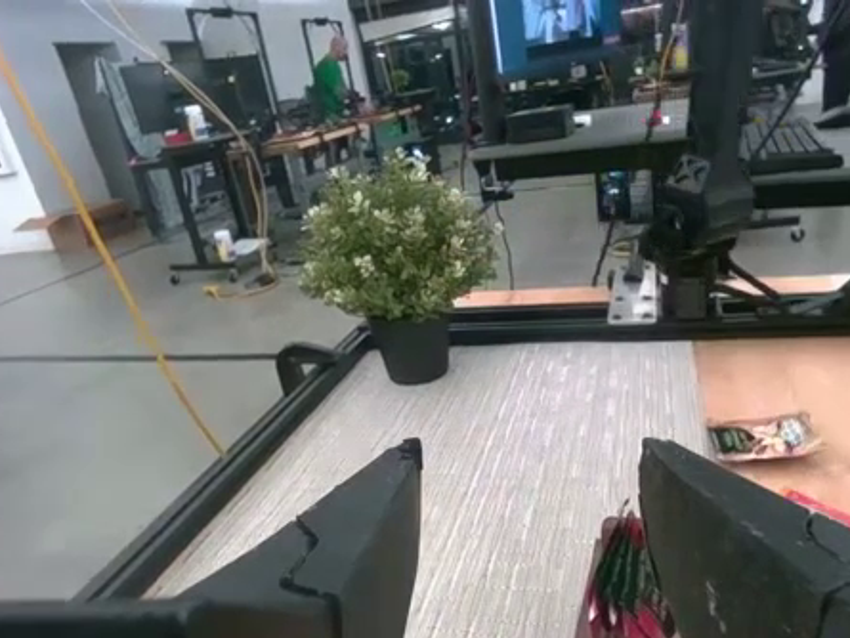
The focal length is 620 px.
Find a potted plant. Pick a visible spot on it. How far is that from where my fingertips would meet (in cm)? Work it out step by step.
Where the fingertips would meet: at (524, 457), depth ≈ 11.0 cm
Potted plant: at (396, 247), depth ≈ 53.1 cm
Ahead = object depth - fingertip depth = 53.1 - 11.0 = 42.1 cm
Right of the fingertips ≈ -7.1 cm
Down from the fingertips ≈ -10.7 cm
Distance = √(ahead² + right² + down²) = √(42.1² + (-7.1)² + (-10.7)²) = 44.0 cm
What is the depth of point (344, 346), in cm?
70.3
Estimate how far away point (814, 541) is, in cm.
6.7
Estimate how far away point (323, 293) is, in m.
0.556
